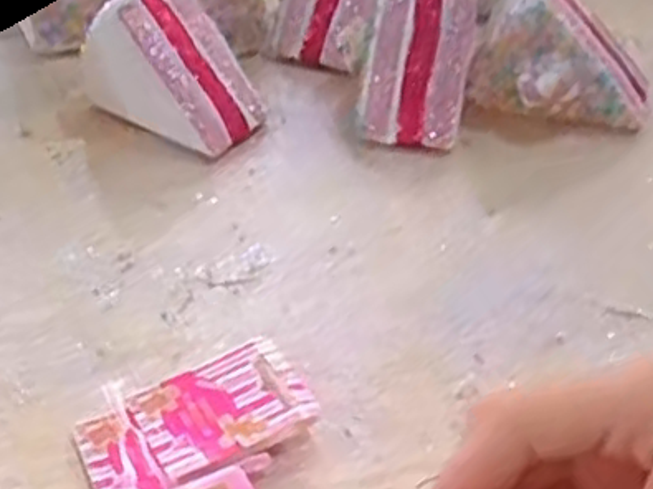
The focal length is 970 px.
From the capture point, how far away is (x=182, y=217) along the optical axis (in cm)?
43.5

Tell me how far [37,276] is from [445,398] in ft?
0.57

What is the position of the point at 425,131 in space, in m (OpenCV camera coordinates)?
(0.047, -0.054, 0.473)

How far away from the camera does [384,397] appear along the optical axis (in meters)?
0.36

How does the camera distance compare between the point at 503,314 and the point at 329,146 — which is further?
the point at 329,146

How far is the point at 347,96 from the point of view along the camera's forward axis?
1.658ft

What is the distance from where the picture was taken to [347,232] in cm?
42.9

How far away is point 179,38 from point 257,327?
0.16 m

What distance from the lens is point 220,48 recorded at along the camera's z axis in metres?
0.48

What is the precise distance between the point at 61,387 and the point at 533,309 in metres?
0.19

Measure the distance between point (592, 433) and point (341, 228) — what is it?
19.2cm

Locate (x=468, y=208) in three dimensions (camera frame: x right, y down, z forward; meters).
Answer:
(0.064, -0.016, 0.447)

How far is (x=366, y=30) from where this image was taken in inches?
19.19

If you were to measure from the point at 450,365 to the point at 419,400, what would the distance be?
0.074 feet

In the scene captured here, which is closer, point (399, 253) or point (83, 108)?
point (399, 253)

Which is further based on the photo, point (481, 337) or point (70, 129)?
point (70, 129)

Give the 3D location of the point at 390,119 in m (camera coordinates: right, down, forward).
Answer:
(0.031, -0.060, 0.478)

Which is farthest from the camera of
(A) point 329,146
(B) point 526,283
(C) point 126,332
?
(A) point 329,146

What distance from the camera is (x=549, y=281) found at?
0.41m

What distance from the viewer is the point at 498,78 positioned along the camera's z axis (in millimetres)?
497

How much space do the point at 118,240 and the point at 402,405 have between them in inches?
5.73

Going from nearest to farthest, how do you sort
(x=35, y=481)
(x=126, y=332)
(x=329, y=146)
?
(x=35, y=481) < (x=126, y=332) < (x=329, y=146)

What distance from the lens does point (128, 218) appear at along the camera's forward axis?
16.99 inches
